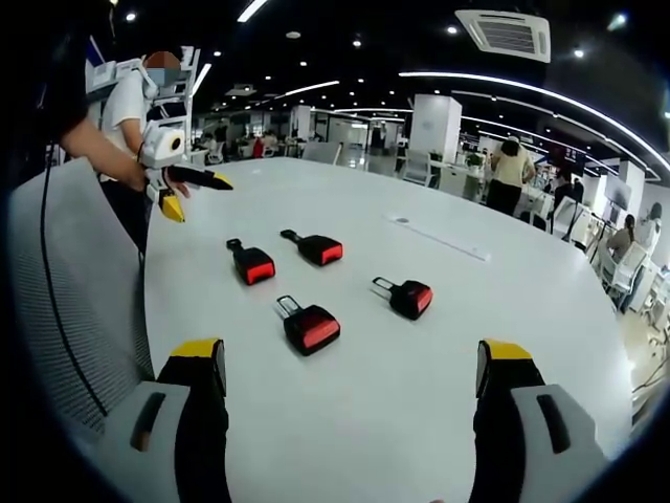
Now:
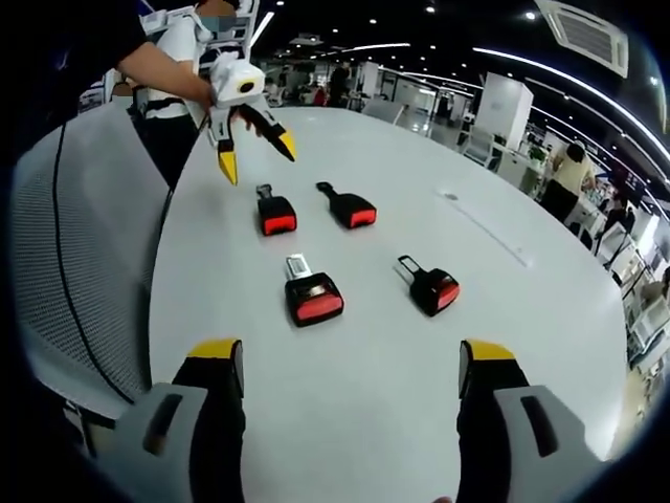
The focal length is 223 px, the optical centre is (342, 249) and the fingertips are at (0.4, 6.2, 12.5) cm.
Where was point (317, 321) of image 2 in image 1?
[321, 347]
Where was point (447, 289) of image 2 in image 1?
[422, 294]
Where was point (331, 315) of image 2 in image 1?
[332, 339]
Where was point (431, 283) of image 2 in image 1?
[407, 293]
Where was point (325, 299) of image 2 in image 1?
[323, 325]
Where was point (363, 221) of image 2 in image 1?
[333, 257]
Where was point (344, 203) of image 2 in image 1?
[311, 245]
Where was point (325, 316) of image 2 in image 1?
[327, 341]
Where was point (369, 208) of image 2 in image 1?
[335, 244]
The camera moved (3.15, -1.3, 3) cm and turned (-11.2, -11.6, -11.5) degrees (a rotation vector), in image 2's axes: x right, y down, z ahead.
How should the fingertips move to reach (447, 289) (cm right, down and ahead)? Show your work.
In image 1: (422, 294)
Lens distortion: too large to triangulate
Estimated depth: about 22.9 cm
Right of the camera: about 11.9 cm
Down from the camera: about 4.5 cm
From the fingertips = (right, down, depth) - fingertips = (11.9, 4.5, 22.9) - (0.4, 6.2, 12.5) = (11.5, -1.7, 10.4) cm
Between the fingers? no
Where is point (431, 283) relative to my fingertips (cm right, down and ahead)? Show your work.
In image 1: (407, 293)
Lens distortion: too large to triangulate
Estimated depth: about 23.4 cm
Right of the camera: about 10.0 cm
Down from the camera: about 3.8 cm
From the fingertips = (right, down, depth) - fingertips = (10.0, 3.8, 23.4) - (0.4, 6.2, 12.5) = (9.6, -2.4, 10.9) cm
Between the fingers? no
